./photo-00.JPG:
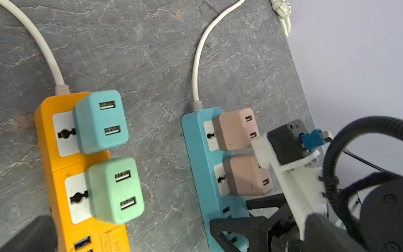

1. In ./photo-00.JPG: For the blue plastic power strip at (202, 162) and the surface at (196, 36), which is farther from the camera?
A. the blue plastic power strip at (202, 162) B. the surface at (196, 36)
B. the surface at (196, 36)
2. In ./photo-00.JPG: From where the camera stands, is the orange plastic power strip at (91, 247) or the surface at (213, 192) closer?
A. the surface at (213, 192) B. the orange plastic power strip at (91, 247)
B. the orange plastic power strip at (91, 247)
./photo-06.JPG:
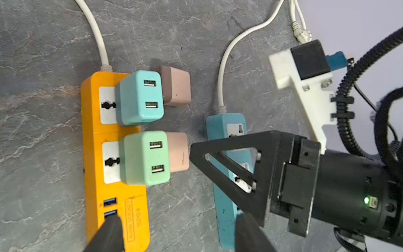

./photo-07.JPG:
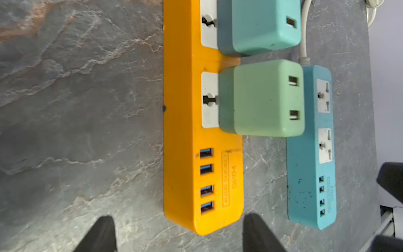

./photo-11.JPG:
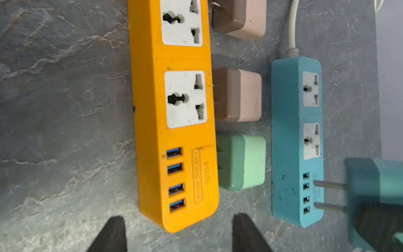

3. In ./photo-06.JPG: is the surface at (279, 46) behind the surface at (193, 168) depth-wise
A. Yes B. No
A. Yes
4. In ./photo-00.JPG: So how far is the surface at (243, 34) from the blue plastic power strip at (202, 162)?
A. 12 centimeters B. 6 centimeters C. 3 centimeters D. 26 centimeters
D. 26 centimeters
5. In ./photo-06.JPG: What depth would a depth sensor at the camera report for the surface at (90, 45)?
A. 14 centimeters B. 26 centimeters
B. 26 centimeters
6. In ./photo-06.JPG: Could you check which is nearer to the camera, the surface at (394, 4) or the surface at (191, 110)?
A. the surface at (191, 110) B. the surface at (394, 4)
A. the surface at (191, 110)
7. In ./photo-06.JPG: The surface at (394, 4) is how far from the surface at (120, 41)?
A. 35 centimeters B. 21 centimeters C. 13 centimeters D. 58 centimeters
D. 58 centimeters
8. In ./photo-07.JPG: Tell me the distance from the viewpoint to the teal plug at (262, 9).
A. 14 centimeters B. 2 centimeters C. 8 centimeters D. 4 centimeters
A. 14 centimeters
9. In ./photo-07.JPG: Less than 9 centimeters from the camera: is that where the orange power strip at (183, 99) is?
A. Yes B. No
B. No
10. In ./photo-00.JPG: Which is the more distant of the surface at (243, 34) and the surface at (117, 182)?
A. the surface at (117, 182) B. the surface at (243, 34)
B. the surface at (243, 34)
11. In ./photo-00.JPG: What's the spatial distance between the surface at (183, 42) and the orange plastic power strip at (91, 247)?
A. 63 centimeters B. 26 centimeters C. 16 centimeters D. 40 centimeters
B. 26 centimeters
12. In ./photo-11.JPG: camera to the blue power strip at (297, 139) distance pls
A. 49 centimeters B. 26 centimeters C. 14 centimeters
B. 26 centimeters
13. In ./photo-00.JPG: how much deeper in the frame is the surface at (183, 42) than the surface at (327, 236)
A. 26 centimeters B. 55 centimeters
A. 26 centimeters
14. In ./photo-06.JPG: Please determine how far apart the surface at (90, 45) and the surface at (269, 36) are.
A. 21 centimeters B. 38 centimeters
B. 38 centimeters
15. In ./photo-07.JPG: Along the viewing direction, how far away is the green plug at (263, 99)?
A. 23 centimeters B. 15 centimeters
B. 15 centimeters
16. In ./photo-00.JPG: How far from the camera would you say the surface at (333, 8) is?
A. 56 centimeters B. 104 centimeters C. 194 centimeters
A. 56 centimeters
